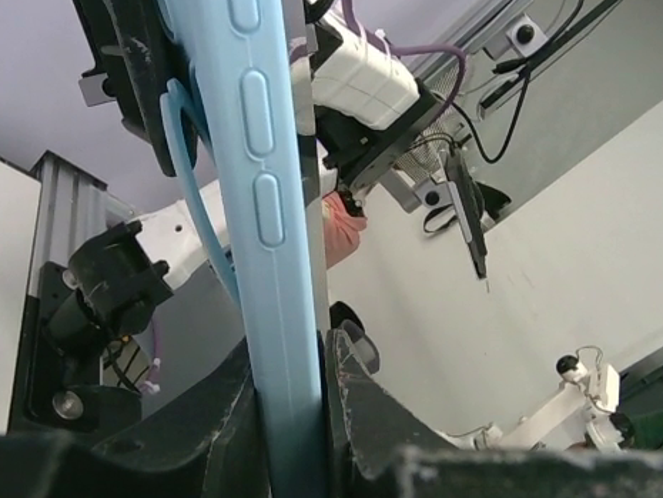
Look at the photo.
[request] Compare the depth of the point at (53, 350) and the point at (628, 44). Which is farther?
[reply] point at (628, 44)
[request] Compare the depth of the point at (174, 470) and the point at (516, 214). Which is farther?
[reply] point at (516, 214)
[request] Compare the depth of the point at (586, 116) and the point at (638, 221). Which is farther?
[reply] point at (586, 116)
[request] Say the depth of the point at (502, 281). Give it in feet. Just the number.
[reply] 9
